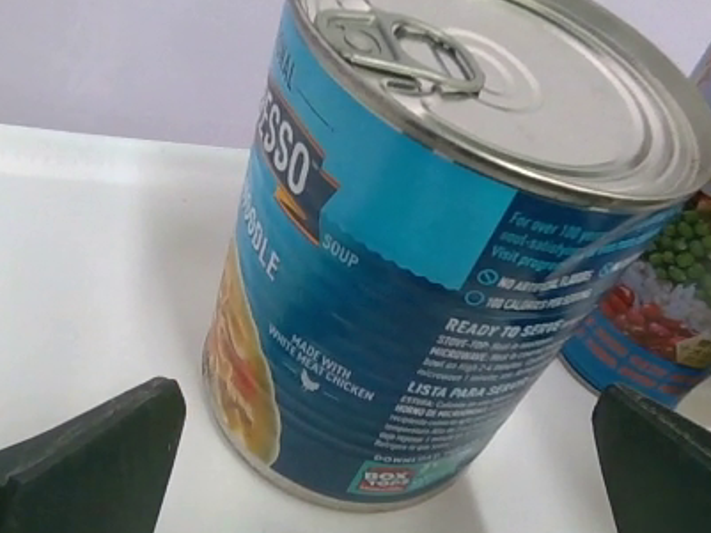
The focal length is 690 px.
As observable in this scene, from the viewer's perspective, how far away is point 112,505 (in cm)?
11.8

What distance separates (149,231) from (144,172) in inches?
1.02

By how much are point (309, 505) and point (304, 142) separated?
9.4cm

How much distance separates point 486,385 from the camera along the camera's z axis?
0.136 meters

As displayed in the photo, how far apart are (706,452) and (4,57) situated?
0.348 metres

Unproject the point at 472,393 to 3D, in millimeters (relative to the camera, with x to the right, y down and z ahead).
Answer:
(24, 26, 137)

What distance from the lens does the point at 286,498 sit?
167mm

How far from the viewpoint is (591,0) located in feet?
0.509

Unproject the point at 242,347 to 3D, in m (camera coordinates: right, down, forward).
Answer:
(-0.025, 0.018, 0.155)

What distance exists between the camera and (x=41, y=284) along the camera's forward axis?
0.188 meters

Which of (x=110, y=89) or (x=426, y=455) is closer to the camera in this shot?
(x=426, y=455)

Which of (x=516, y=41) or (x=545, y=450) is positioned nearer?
(x=516, y=41)

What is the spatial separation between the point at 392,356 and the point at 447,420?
0.083ft

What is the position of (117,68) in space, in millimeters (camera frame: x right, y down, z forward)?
(-116, -97, 352)

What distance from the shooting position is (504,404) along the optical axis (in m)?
0.149

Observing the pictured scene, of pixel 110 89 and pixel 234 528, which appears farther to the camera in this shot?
pixel 110 89

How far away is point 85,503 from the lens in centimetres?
10.9

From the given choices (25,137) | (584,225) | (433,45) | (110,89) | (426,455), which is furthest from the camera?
(110,89)

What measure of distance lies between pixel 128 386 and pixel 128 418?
52 millimetres

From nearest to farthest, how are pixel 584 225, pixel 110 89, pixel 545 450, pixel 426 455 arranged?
1. pixel 584 225
2. pixel 426 455
3. pixel 545 450
4. pixel 110 89

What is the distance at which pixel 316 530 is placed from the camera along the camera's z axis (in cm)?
16.3

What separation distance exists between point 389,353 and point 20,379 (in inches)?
3.75

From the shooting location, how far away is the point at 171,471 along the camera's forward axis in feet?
0.491
